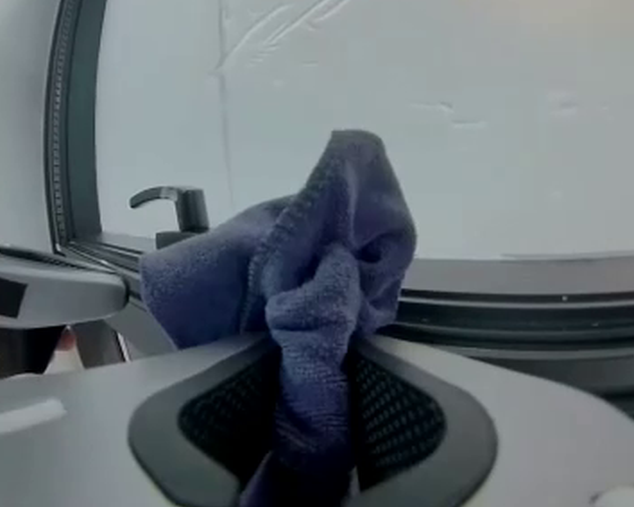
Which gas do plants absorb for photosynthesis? Carbon dioxide
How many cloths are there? One
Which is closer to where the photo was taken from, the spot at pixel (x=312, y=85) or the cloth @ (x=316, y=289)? cloth @ (x=316, y=289)
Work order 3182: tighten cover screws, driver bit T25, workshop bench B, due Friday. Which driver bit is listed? T25
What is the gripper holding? The gripper is holding a crumpled bluish-purple cloth.
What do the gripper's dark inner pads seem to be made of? They seem to be made of textured black rubber or plastic.
